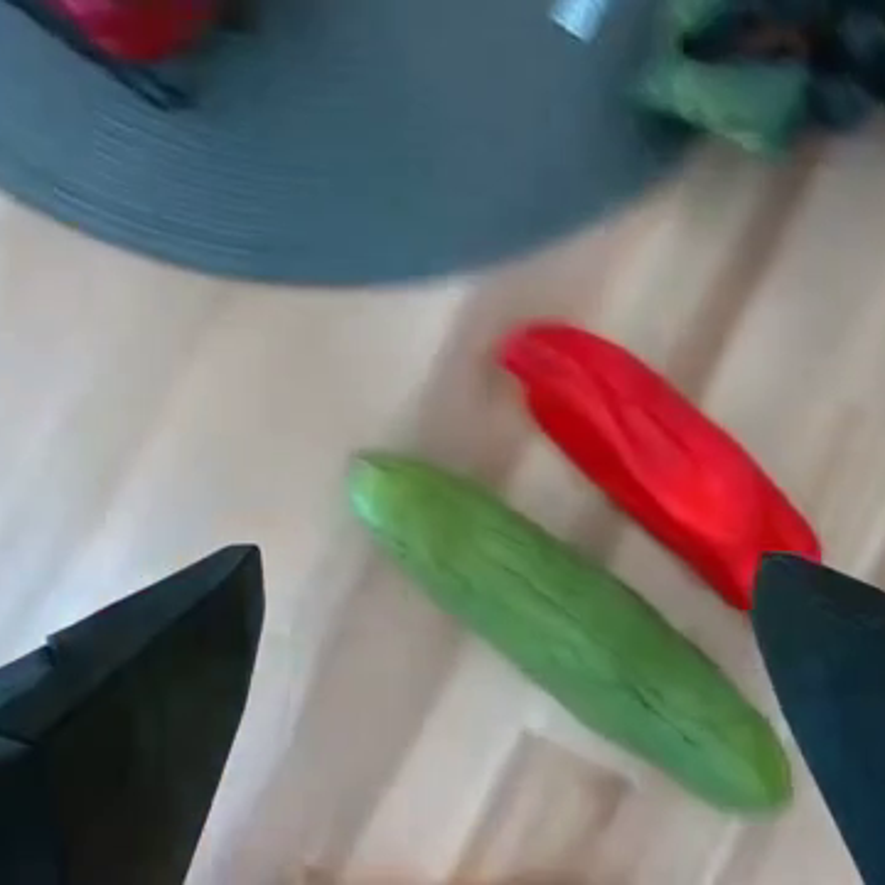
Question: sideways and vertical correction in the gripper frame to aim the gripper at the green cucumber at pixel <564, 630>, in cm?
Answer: 2.2 to the right and 7.4 down

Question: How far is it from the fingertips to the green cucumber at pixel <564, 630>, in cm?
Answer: 13.0

